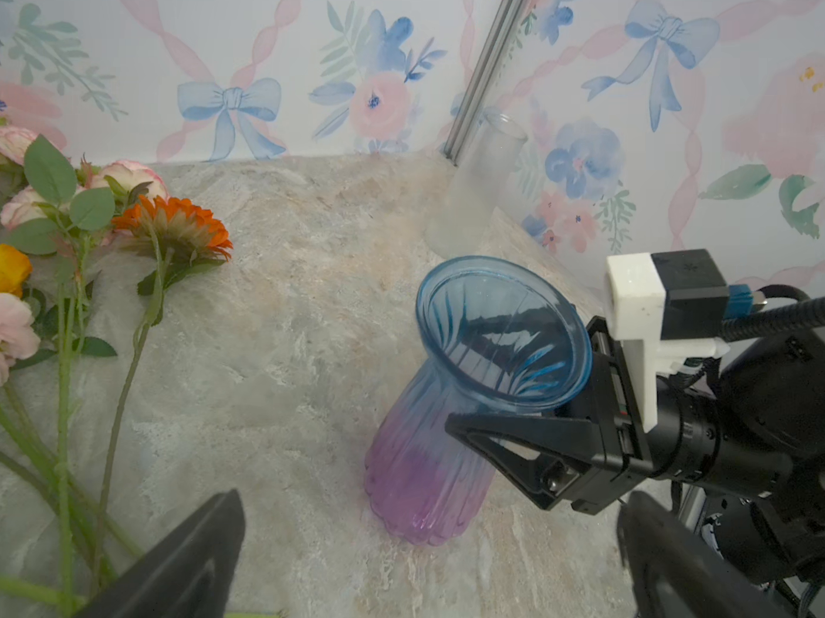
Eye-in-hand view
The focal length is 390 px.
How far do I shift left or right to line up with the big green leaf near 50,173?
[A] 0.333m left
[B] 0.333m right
A
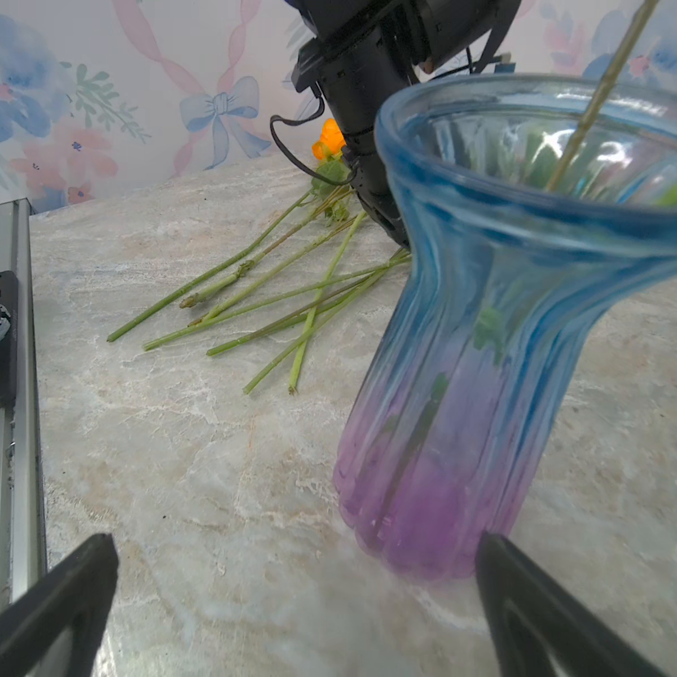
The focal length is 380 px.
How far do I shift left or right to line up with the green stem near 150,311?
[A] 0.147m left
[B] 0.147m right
A
